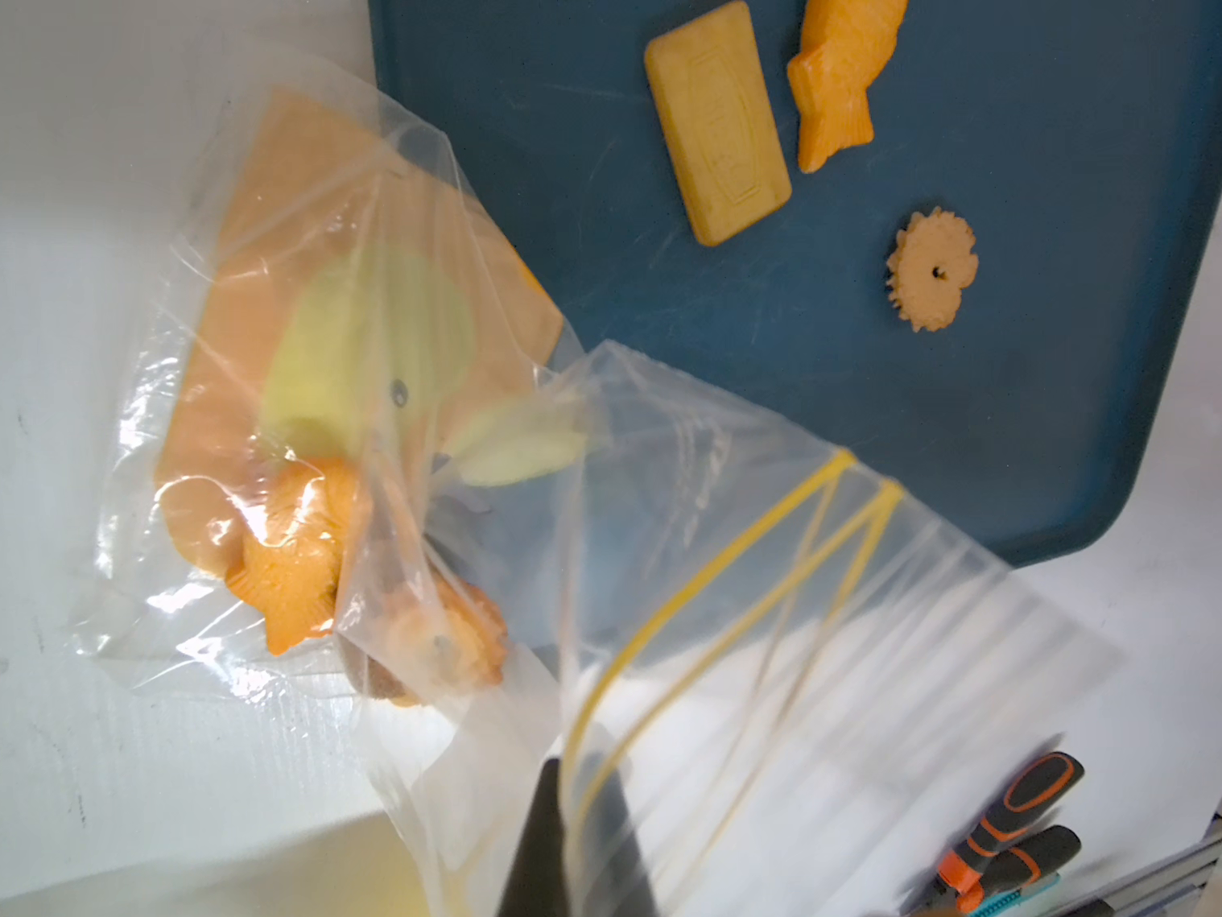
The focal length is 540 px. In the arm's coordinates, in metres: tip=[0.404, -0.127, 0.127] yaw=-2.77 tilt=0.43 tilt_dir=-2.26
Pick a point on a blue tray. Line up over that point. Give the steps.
Blue tray: at (1057, 118)
Spot straight below the gripper: (468, 557)
Error right in the image: about 0.245 m
Error up in the image: about 0.148 m
Image right, in the arm's axes = (cos(yaw), sin(yaw)) = (cos(-2.77), sin(-2.77)) = (-0.932, -0.363)
Image up, in the arm's axes = (-sin(yaw), cos(yaw)) = (0.363, -0.932)
Move = error right * image right + error up * image up = 0.245 * (-0.932, -0.363) + 0.148 * (0.363, -0.932) = (-0.175, -0.227) m
New position = tip + move = (0.404, -0.127) + (-0.175, -0.227) = (0.229, -0.354) m
Length of the move = sqrt((-0.175)^2 + (-0.227)^2) = 0.287 m
Lined up to begin with (within 0.02 m)? 0.287 >= 0.02, so no
